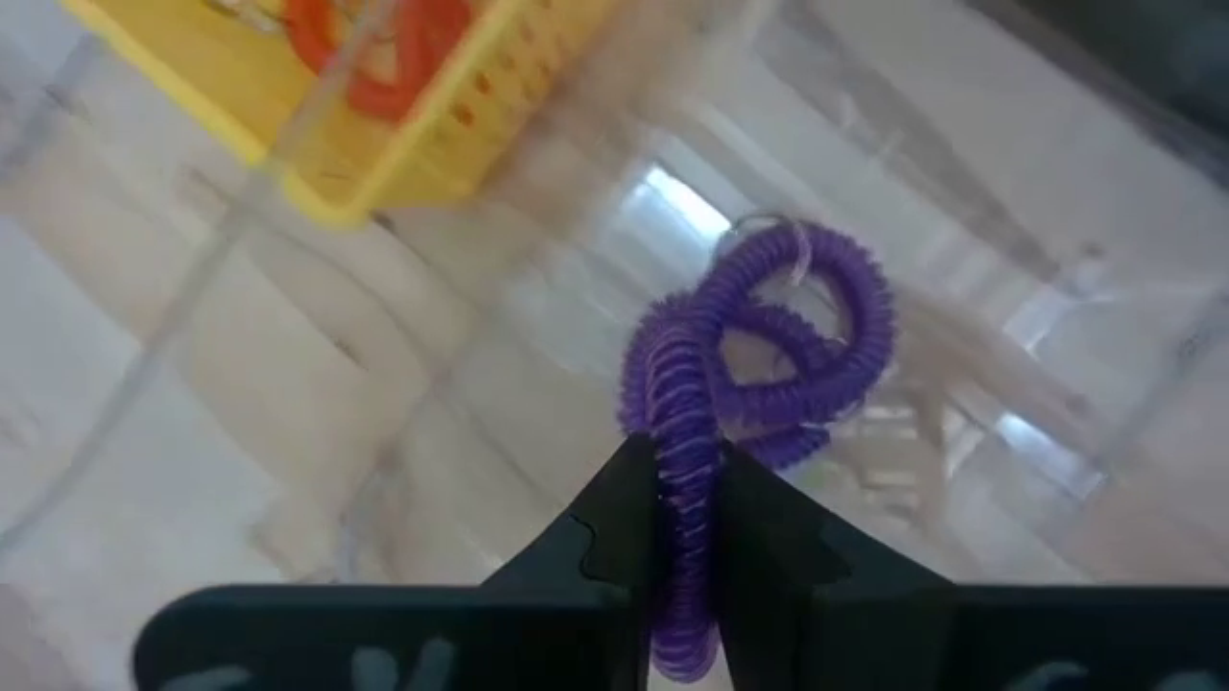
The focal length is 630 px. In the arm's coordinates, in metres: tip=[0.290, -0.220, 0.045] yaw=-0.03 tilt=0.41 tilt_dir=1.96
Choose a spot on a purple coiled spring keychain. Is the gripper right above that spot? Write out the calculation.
Purple coiled spring keychain: pixel (772, 404)
Spot straight below the gripper: (698, 427)
Gap right in the image ≈ 0.018 m
Gap up in the image ≈ 0.008 m
Image right, in the arm's axes = (cos(yaw), sin(yaw)) = (cos(-0.03), sin(-0.03)) = (1.000, -0.030)
Image up, in the arm's axes = (-sin(yaw), cos(yaw)) = (0.030, 1.000)
Move = gap right × image right + gap up × image up = 0.018 × (1.000, -0.030) + 0.008 × (0.030, 1.000) = (0.018, 0.007) m
Goal = tip + move = (0.290, -0.220) + (0.018, 0.007) = (0.308, -0.213) m
Distance to move = √(0.018² + 0.007²) = 0.019 m
Lined up (within 0.02 m)? 0.019 < 0.02, so yes
